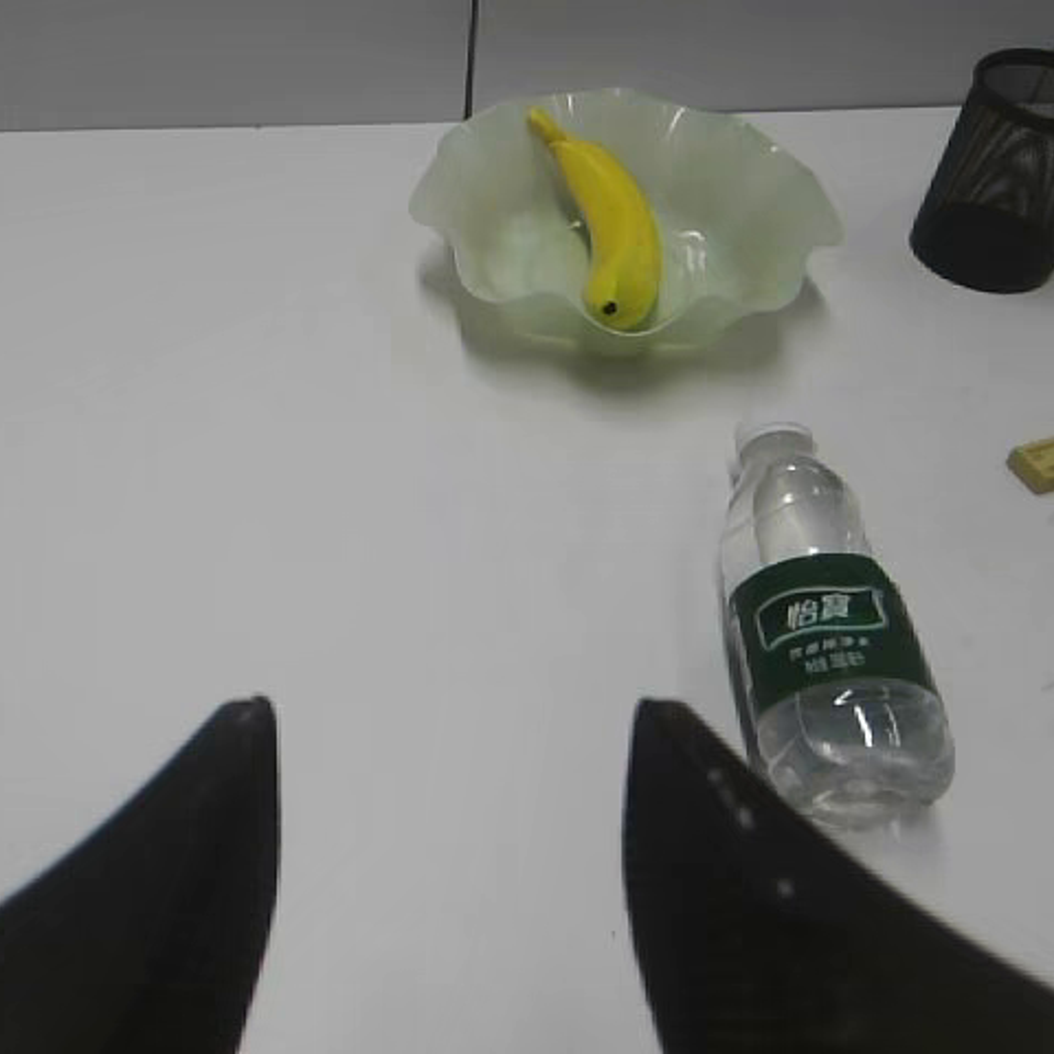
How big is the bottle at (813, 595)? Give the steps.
Physical span ≈ 16.4 cm
Edges: (769, 424), (872, 821)
Apparent span = sqrt((872 - 769)^2 + (821 - 424)^2) = 410 px
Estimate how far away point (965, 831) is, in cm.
37.7
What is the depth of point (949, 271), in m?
0.593
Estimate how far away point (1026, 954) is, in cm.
34.9
